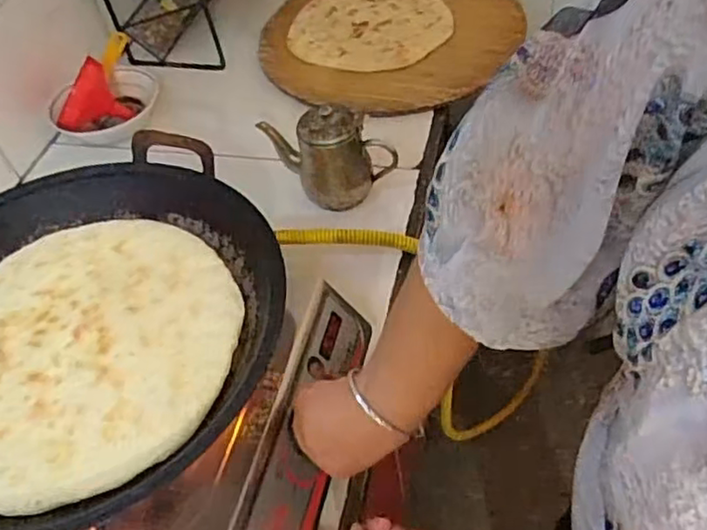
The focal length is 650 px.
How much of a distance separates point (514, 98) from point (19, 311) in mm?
487

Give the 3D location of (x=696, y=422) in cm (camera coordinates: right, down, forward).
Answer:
(14.0, 6.4, 26.3)

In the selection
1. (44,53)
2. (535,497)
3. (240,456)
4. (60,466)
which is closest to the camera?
(60,466)

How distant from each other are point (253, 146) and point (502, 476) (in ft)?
2.990

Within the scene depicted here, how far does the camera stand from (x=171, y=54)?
3.720 ft

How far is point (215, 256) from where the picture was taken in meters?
0.624

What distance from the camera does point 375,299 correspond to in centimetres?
78.7

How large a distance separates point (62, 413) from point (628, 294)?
1.430ft

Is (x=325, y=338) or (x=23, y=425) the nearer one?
(x=23, y=425)

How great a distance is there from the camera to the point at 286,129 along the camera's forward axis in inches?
39.60

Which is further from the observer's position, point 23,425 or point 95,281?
point 95,281

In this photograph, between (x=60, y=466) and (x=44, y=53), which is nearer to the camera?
(x=60, y=466)

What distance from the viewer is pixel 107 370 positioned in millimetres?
546

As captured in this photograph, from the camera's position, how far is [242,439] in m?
0.556

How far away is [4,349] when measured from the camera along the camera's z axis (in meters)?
0.580

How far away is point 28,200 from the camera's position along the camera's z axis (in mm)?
667

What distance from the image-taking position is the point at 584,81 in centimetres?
31.8

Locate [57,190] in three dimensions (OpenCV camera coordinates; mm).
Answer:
(-302, -76, 671)

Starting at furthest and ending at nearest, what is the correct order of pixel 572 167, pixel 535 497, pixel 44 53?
pixel 535 497
pixel 44 53
pixel 572 167

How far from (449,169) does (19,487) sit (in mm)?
395

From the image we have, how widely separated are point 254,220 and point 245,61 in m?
0.641

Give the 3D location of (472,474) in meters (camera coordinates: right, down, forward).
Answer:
(0.261, 0.460, 1.422)

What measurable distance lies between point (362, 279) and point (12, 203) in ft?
1.275
